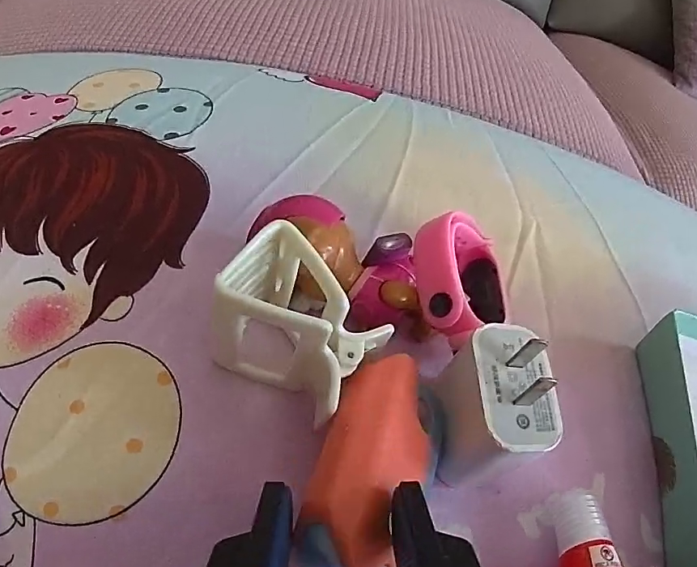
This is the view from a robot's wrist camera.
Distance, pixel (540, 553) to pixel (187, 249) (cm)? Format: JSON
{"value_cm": 17.4}
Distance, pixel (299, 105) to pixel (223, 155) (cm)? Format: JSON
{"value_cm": 7.1}
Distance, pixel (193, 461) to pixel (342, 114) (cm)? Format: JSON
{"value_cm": 21.4}
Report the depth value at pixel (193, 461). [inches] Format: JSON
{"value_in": 5.6}
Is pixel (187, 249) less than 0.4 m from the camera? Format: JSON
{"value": true}
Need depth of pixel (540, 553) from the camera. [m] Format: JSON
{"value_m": 0.143}
